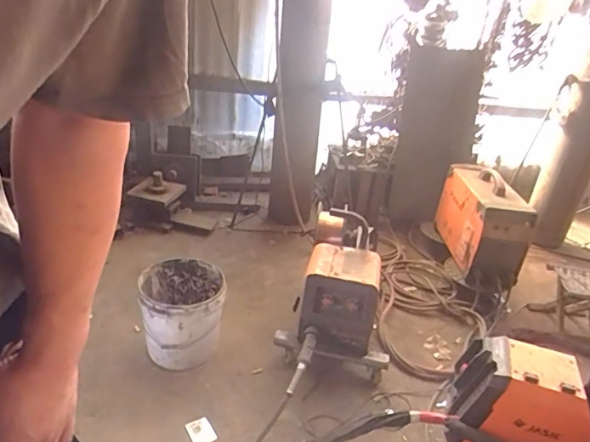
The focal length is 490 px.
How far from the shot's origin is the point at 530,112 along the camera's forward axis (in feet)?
8.05

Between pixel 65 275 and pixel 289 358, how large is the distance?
1.16 m

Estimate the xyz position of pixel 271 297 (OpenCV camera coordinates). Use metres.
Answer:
(-0.087, 0.283, 1.835)

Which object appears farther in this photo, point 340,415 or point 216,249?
point 216,249

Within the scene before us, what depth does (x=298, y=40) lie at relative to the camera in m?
1.96

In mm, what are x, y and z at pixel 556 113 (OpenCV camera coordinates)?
(1218, -501, 2297)

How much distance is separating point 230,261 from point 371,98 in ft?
3.65

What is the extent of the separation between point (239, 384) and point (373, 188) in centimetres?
123.6

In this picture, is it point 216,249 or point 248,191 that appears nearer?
point 216,249

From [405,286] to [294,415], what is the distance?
0.78 metres

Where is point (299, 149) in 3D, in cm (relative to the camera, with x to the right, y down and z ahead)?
(2.0, -31.5, 215.8)

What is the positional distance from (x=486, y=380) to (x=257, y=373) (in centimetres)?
66.2

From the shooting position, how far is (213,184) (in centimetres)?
247.2

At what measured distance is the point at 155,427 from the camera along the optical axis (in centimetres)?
130.8

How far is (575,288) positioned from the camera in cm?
172.4

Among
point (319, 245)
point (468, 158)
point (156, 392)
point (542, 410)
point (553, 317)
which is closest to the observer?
point (542, 410)

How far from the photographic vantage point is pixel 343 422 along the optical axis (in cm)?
139.9

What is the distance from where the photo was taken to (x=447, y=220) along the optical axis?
204.0cm

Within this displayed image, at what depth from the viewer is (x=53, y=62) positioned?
270 mm

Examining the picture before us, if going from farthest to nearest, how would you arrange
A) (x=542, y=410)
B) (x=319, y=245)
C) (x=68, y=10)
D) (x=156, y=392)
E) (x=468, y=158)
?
(x=468, y=158)
(x=319, y=245)
(x=156, y=392)
(x=542, y=410)
(x=68, y=10)

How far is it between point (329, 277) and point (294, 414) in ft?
1.31

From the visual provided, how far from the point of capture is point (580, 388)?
1.10 meters

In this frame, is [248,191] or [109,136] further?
[248,191]
